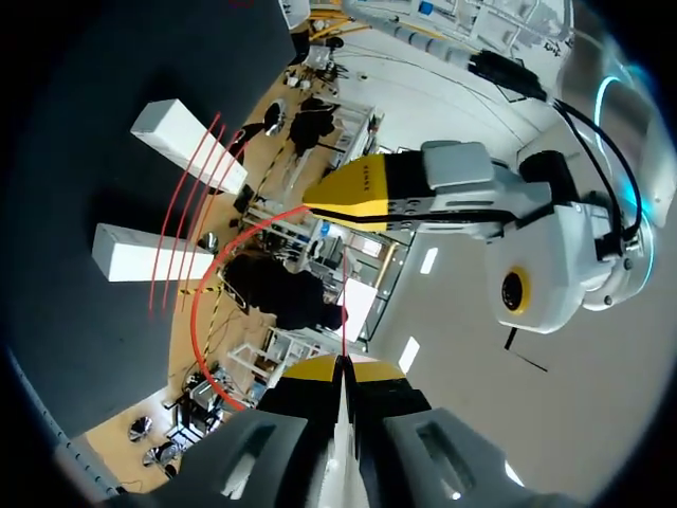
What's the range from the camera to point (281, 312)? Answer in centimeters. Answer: 152.6 cm
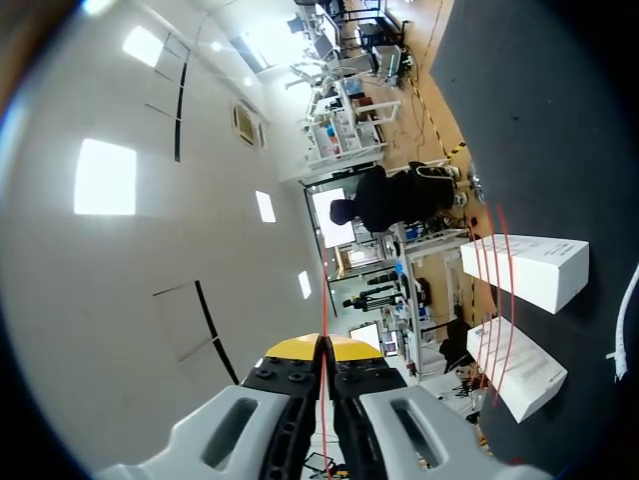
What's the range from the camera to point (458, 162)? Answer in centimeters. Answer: 154.4 cm
